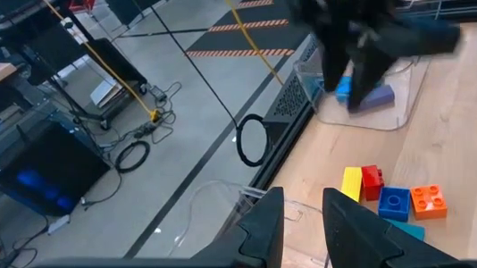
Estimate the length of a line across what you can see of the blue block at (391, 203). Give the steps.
Actual span: about 3.2 cm
Edge pixels: (379, 202), (408, 205)
Span in the image = sqrt((408 - 379)^2 + (205 - 202)^2) = 29 px
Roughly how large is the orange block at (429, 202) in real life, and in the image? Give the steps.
Actual span: about 3.6 cm
Edge pixels: (427, 186), (431, 218)
Span in the image = sqrt((431 - 427)^2 + (218 - 186)^2) = 32 px
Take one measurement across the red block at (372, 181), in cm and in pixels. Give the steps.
Actual span: about 4.3 cm
Edge pixels: (372, 165), (374, 200)
Span in the image = sqrt((374 - 372)^2 + (200 - 165)^2) = 35 px
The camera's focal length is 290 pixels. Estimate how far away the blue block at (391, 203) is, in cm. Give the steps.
Distance from the camera = focal length * actual span / span in the image = 290 * 3.2 / 29 = 32.0 cm
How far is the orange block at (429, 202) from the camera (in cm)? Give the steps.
Distance from the camera = focal length * actual span / span in the image = 290 * 3.6 / 32 = 32.6 cm
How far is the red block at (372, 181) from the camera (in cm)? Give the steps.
Distance from the camera = focal length * actual span / span in the image = 290 * 4.3 / 35 = 35.6 cm
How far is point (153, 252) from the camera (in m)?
1.503
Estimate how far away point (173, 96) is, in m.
2.612
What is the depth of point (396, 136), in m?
0.416
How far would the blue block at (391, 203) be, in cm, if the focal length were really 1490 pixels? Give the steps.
Distance from the camera = focal length * actual span / span in the image = 1490 * 3.2 / 29 = 164.4 cm
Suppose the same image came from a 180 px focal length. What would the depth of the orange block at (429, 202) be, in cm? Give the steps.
Distance from the camera = focal length * actual span / span in the image = 180 * 3.6 / 32 = 20.2 cm
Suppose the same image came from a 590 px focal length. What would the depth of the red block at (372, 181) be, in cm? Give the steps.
Distance from the camera = focal length * actual span / span in the image = 590 * 4.3 / 35 = 72.5 cm
